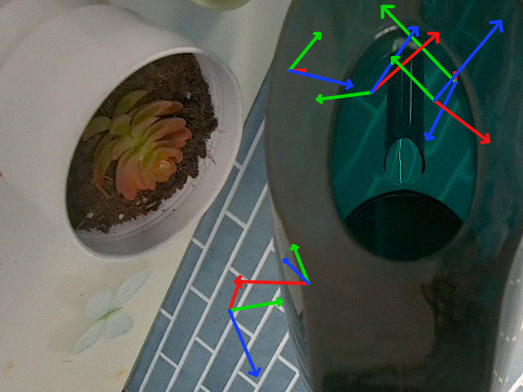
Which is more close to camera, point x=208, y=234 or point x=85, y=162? point x=85, y=162
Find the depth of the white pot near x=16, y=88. 9.2 in
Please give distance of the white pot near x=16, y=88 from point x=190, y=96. 3.6 in
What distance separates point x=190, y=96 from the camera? 11.7 in
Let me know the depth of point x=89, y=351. 22.0 in
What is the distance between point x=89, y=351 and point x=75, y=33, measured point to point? 16.9 in
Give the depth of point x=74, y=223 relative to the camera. 10.7 in
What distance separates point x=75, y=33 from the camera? 9.3 in
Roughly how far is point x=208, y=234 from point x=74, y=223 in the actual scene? 13.6 in
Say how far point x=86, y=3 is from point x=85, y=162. 2.9 in
